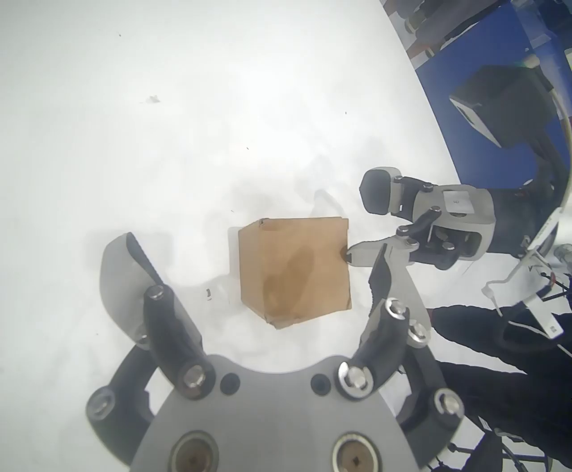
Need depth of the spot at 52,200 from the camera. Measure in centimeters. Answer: It's about 17.6 cm away.
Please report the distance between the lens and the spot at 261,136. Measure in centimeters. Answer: It's about 26.0 cm away.
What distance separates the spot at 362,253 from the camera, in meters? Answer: The depth is 0.175 m.
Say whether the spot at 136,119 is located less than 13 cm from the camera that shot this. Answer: no
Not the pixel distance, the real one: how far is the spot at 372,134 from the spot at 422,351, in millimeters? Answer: Somewhere around 341 mm.
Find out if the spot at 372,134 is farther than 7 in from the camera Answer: yes
